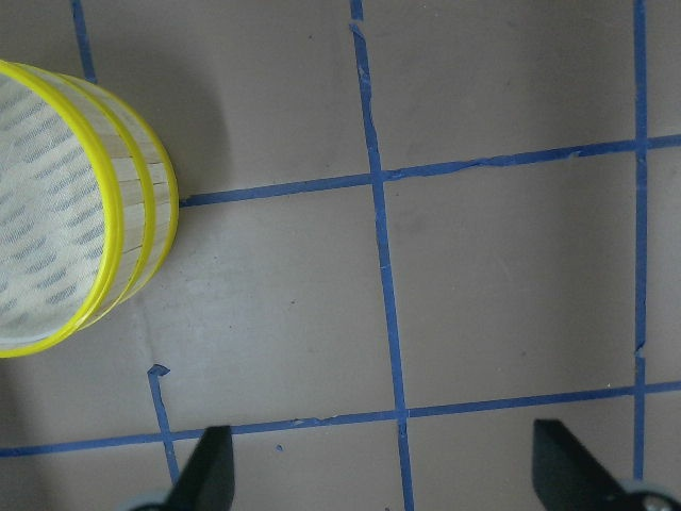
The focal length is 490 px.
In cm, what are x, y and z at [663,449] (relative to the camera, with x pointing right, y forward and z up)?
(32.6, 49.9, -19.8)

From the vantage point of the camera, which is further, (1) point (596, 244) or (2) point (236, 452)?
(2) point (236, 452)

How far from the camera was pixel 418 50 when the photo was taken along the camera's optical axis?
0.42 m

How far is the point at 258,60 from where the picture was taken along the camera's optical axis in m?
0.43

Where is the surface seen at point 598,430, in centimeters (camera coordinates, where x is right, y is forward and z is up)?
(25.8, 49.7, -17.6)

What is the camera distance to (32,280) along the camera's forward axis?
0.39 m

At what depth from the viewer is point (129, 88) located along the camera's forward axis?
438 mm

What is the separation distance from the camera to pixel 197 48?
430 millimetres

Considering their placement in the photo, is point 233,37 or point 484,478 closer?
point 233,37

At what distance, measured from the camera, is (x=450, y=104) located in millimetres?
434

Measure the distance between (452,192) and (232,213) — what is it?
203mm

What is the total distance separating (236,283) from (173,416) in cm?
15.9

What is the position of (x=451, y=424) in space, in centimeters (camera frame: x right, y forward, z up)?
(11.0, 50.0, -17.0)

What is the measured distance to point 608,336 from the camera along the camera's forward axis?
47.5cm

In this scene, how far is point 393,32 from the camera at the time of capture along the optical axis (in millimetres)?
422

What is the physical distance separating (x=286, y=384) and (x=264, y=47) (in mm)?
317

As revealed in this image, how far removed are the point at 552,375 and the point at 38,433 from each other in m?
0.53

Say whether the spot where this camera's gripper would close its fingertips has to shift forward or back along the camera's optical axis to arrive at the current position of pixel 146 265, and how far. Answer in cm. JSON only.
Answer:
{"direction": "forward", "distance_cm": 25.5}

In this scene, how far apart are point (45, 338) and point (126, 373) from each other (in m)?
0.14

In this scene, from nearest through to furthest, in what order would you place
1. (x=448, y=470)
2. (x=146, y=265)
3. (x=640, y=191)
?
(x=146, y=265) → (x=640, y=191) → (x=448, y=470)

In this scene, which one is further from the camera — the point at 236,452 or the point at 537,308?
the point at 236,452

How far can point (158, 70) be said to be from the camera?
0.43 meters

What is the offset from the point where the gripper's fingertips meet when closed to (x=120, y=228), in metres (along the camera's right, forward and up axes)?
(-0.168, 0.188, 0.077)

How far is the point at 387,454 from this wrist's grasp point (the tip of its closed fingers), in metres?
0.38

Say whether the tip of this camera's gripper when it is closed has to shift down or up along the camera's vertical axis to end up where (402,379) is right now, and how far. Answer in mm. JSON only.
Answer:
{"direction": "down", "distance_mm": 65}

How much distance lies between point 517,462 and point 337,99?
15.80 inches

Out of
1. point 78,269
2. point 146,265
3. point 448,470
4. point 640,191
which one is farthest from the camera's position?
point 448,470
